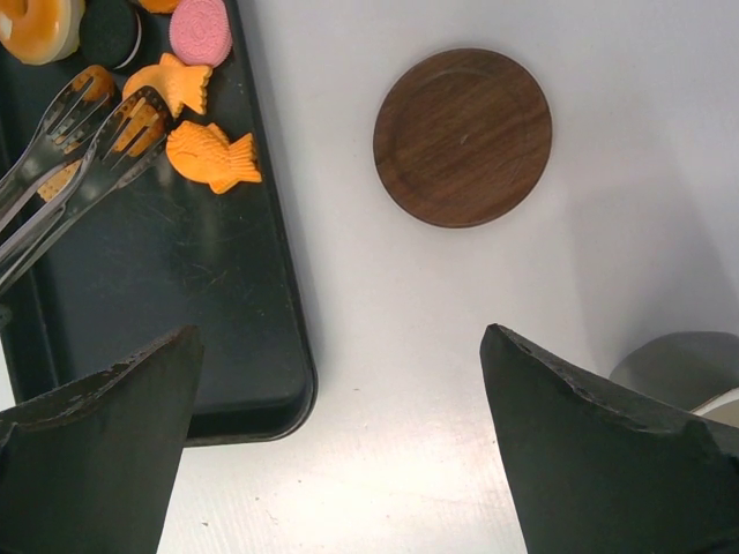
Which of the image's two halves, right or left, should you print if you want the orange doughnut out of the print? Right.
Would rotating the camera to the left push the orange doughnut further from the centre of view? No.
